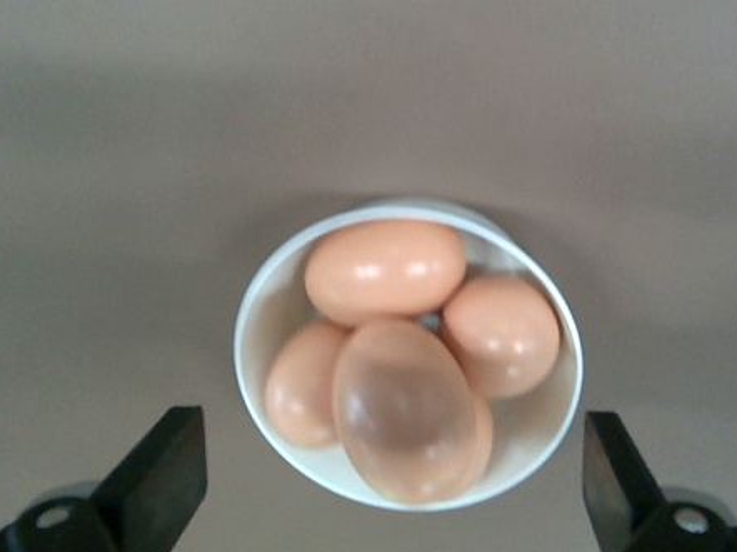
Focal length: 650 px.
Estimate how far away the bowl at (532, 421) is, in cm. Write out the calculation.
Real span ~ 12.1 cm
Edges: (288, 238), (527, 477)
Span in pixels = sqrt((527 - 288)**2 + (477 - 238)**2) = 338 px
Depth = focal length * real span / span in pixels = 650 * 12.1 / 338 = 23.3 cm
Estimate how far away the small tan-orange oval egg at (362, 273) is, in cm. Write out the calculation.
Real span ~ 5.6 cm
Edges: (305, 284), (464, 255)
Span in pixels = sqrt((464 - 305)**2 + (284 - 255)**2) = 162 px
Depth = focal length * real span / span in pixels = 650 * 5.6 / 162 = 22.5 cm
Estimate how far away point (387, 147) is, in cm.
24.1
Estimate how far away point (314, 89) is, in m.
0.236
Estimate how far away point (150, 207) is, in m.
0.255
